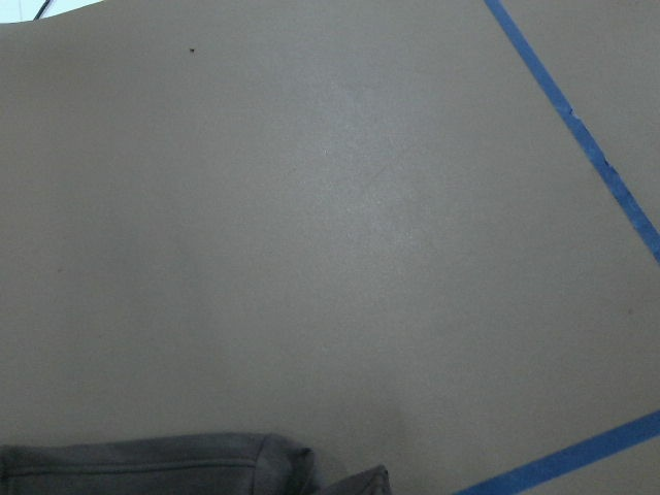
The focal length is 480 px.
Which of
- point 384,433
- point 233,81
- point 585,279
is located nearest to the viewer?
point 384,433

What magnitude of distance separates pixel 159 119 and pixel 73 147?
0.059 m

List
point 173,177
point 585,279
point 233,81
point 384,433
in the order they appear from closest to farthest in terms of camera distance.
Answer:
point 384,433, point 585,279, point 173,177, point 233,81

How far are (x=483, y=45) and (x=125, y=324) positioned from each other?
11.56 inches

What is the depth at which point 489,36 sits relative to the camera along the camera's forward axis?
33.4 centimetres

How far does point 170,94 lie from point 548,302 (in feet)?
0.903

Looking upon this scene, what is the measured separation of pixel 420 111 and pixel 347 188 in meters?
0.074

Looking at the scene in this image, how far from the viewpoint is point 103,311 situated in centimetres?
27.2

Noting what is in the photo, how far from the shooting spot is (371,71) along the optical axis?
1.075 feet

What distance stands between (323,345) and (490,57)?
226mm

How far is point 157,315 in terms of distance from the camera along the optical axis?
269mm

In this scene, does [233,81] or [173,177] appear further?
[233,81]

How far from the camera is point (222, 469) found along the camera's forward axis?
0.234m

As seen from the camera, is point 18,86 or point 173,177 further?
point 18,86

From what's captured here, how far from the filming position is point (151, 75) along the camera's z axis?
338mm

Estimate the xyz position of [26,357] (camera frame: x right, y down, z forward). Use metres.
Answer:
(-0.169, 0.062, 0.264)

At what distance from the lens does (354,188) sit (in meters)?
0.293

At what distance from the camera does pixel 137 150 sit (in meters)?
0.313

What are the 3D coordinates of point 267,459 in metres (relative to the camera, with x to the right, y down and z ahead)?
(-0.031, 0.105, 0.234)

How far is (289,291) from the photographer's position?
0.269 meters

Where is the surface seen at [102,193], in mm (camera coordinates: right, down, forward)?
(-145, -33, 302)

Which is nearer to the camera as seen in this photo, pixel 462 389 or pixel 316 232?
pixel 462 389

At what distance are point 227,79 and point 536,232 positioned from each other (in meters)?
0.227
